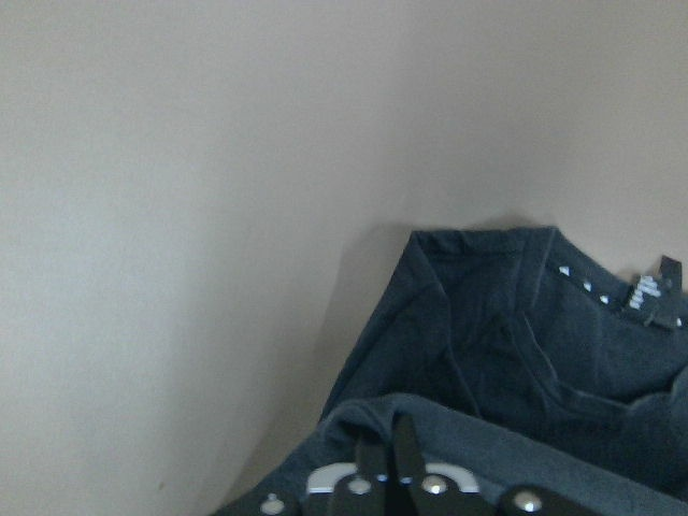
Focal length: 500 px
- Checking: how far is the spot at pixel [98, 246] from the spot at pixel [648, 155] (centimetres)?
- About 40.1 centimeters.
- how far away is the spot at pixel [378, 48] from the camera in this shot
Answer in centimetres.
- It's roughly 33.2 centimeters from the lens.
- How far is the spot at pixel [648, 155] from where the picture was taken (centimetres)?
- Estimated at 39.0 centimeters.
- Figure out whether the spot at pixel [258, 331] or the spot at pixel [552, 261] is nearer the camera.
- Looks like the spot at pixel [258, 331].
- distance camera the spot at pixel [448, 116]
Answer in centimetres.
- The depth is 34.5 centimeters.
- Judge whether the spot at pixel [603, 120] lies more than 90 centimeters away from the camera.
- no
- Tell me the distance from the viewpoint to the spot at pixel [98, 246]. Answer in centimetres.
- Maybe 29.2 centimeters.
